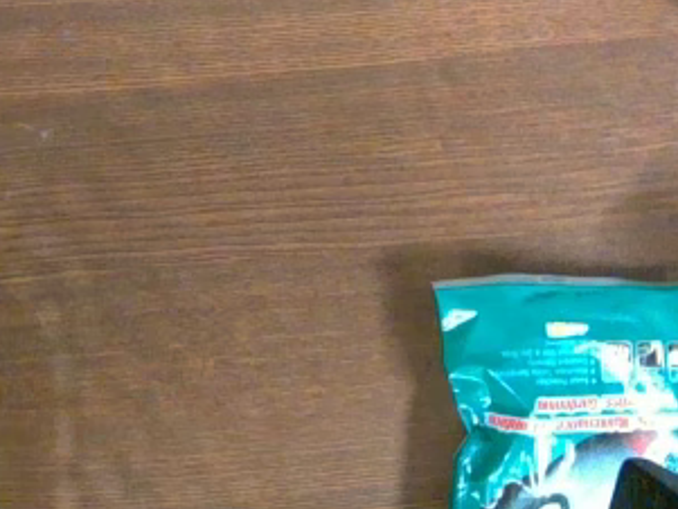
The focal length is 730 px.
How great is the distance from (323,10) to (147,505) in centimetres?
29.2

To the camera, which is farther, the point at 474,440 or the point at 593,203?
the point at 593,203

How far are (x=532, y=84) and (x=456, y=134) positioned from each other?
52mm

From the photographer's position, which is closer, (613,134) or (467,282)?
(467,282)

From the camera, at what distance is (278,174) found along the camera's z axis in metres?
0.407

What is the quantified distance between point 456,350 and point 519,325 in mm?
32

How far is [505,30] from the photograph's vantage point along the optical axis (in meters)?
0.426

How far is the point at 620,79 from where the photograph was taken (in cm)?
42.6

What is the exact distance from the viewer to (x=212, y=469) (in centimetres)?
38.3

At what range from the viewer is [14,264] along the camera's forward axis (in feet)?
1.281

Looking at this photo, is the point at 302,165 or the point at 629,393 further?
the point at 302,165

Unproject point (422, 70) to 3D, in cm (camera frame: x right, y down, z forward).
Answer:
(4.6, -10.4, 42.0)

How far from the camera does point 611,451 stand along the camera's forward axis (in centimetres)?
36.7

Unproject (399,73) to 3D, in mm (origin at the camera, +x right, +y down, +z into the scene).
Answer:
(33, -103, 419)

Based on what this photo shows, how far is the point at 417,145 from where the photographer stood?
16.30 inches

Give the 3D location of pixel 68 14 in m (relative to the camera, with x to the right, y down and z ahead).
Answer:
(-0.158, -0.141, 0.411)

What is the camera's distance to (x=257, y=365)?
392mm

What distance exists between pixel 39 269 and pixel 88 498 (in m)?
0.127

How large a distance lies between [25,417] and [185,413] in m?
0.087

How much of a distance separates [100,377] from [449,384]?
0.615 ft

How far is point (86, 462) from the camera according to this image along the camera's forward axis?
37.9 cm
